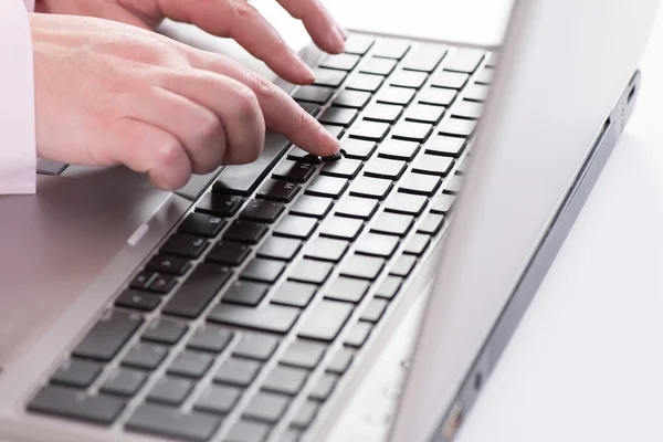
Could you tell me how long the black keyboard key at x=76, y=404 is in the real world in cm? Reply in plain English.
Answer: I make the black keyboard key at x=76, y=404 about 3.1 cm.
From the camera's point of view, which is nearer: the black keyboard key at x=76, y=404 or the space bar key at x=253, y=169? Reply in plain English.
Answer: The nearer one is the black keyboard key.
